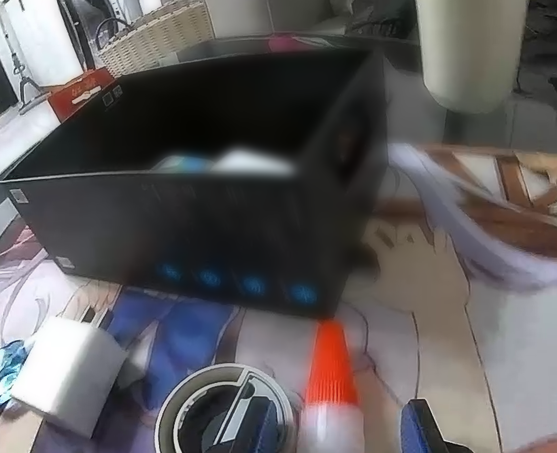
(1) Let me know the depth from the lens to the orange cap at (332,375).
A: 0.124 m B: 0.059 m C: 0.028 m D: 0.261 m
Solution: A
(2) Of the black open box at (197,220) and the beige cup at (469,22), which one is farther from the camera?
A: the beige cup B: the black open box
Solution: A
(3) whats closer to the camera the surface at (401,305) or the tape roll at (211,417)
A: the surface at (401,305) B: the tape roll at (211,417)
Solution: B
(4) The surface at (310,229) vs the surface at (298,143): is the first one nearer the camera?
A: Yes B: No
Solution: A
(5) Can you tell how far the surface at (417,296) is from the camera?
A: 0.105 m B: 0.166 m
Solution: B
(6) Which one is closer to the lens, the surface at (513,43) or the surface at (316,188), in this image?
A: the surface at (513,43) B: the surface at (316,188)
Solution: B
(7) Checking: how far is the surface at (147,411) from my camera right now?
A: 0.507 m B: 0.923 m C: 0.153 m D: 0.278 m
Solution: C
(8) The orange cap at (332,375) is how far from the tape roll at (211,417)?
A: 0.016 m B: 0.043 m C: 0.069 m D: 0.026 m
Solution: B
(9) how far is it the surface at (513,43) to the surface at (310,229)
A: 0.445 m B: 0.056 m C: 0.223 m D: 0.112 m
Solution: C
